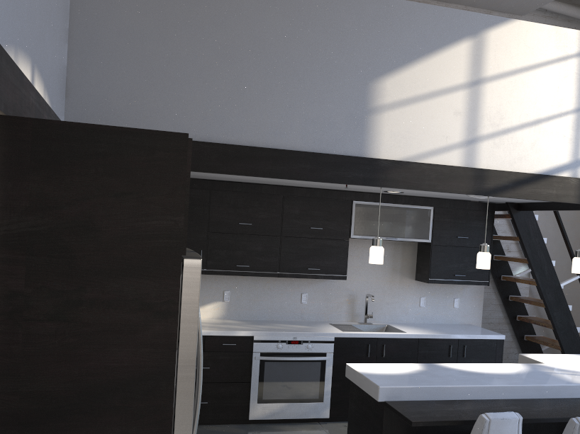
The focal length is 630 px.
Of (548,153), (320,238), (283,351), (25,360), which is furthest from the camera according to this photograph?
(320,238)

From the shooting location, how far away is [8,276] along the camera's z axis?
2001 mm

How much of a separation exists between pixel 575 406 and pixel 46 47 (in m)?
3.65

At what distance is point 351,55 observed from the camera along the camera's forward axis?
14.1 ft

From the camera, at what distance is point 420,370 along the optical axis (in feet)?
13.9

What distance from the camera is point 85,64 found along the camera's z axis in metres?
3.89

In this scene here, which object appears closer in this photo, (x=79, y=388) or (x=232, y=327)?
(x=79, y=388)

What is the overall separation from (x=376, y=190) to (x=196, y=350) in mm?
4095

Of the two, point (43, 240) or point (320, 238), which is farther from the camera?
point (320, 238)

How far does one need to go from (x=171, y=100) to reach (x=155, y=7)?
22.5 inches

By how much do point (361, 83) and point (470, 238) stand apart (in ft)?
9.99

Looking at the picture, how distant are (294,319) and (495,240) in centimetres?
272

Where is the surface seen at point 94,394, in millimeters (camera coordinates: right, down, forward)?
(-641, 584, 2061)

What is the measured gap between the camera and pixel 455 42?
4.48 metres

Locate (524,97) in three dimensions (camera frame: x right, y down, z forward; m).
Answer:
(1.72, -0.88, 4.61)

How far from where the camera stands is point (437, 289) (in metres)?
6.99

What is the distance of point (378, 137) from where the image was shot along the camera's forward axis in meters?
4.34

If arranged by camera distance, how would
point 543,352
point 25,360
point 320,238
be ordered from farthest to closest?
point 543,352 > point 320,238 > point 25,360

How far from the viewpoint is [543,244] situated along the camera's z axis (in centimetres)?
668

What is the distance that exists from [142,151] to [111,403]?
0.84m

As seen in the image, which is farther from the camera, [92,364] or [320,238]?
[320,238]

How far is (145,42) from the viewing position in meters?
3.97

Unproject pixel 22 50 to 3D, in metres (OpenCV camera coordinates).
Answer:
(-1.01, -0.63, 2.44)
